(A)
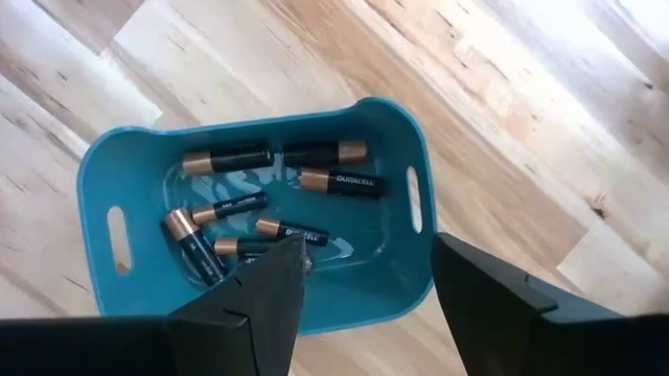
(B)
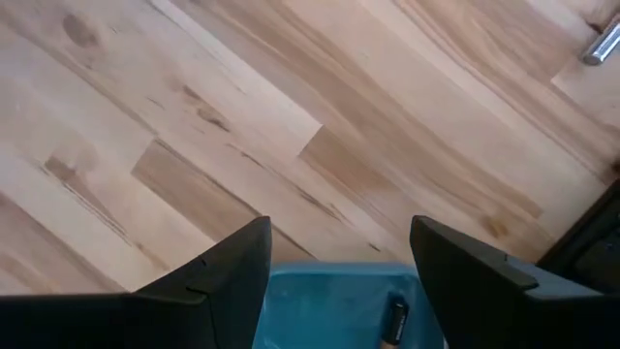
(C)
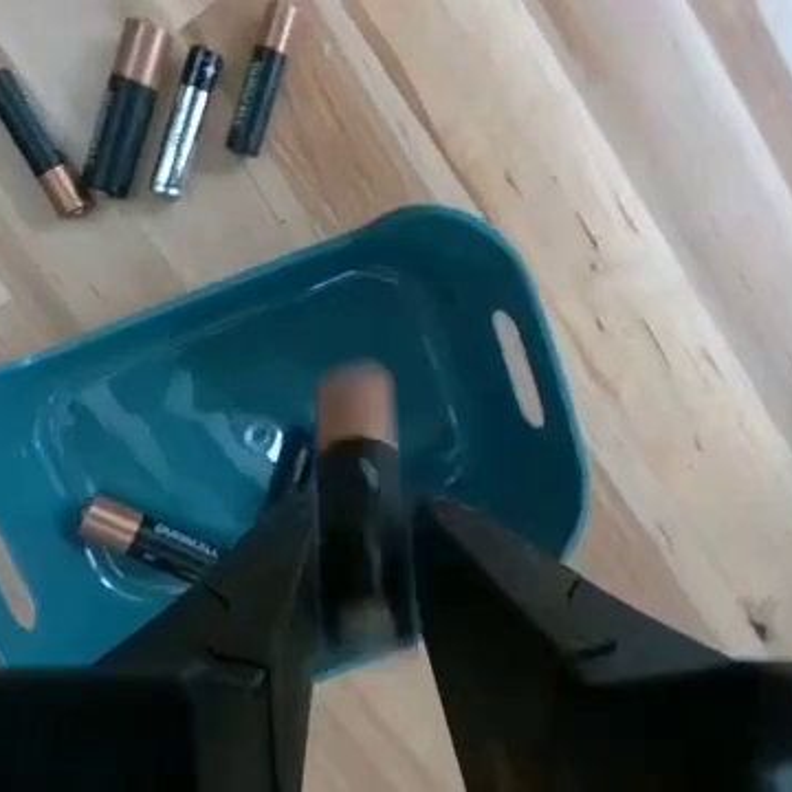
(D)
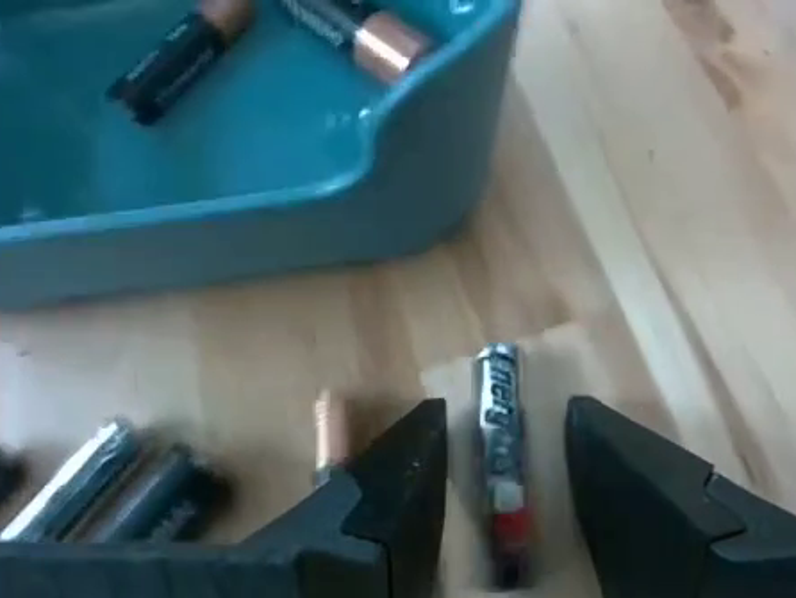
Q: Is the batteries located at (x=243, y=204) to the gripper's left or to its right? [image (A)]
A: left
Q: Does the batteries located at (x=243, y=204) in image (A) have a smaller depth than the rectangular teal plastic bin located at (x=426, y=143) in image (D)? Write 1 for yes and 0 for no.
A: 0
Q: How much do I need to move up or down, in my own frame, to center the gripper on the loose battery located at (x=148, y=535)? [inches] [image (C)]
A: down by 2.5 in
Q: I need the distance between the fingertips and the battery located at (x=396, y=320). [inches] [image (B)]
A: 7.0 in
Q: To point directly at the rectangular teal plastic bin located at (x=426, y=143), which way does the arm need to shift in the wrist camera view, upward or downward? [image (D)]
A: up
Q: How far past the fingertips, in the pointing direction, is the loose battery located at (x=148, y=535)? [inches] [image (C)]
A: 3.9 in
